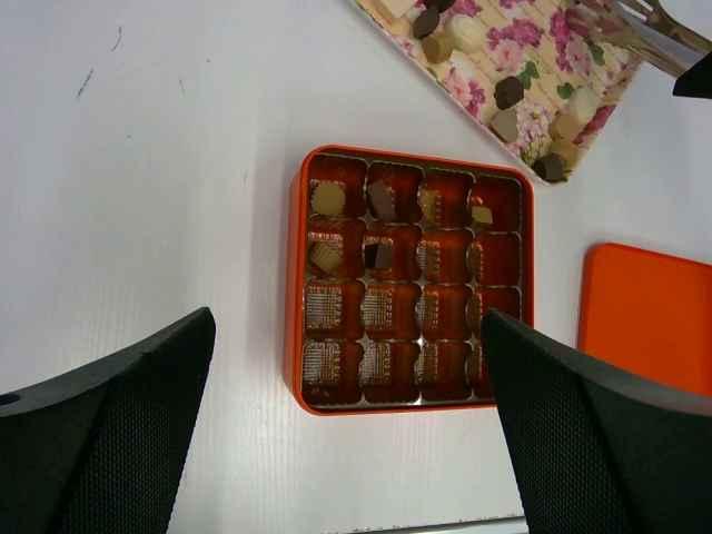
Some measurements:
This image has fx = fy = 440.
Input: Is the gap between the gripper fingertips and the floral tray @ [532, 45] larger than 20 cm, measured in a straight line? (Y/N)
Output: Y
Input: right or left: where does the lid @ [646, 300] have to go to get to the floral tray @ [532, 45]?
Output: left
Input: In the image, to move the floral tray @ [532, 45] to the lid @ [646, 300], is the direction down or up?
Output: down
